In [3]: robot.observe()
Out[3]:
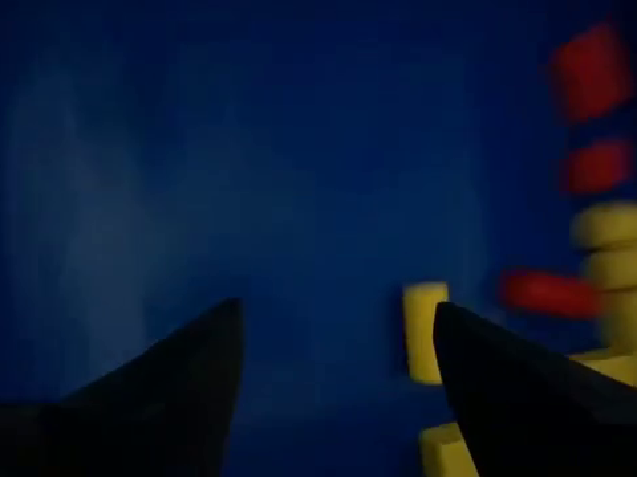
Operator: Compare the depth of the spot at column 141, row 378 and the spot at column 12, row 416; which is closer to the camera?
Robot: spot at column 12, row 416
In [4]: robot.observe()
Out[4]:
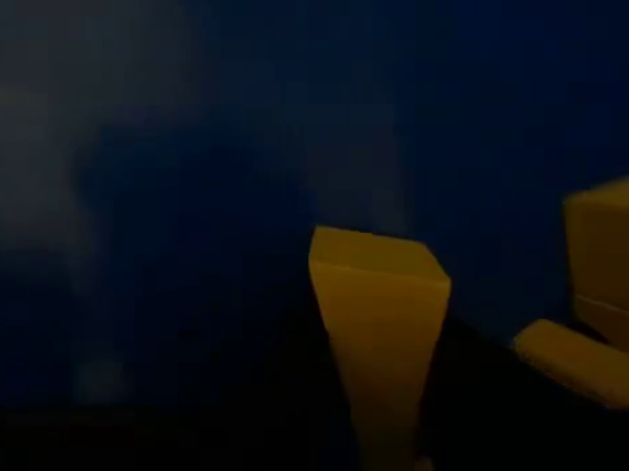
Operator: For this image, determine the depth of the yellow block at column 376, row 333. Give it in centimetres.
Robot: 8.2
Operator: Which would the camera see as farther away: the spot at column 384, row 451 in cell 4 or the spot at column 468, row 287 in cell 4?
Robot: spot at column 468, row 287 in cell 4
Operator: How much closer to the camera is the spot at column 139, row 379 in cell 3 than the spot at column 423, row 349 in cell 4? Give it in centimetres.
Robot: 2.2
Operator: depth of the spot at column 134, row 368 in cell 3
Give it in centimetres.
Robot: 6.5
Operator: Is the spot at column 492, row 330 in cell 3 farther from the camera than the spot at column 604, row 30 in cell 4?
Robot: No.
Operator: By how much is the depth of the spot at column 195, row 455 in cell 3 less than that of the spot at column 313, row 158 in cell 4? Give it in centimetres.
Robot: 3.0
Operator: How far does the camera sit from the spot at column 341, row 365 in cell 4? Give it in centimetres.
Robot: 8.6
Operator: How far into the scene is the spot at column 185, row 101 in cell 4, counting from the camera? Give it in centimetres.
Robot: 9.2
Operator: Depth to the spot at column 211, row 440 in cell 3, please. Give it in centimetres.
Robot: 8.1
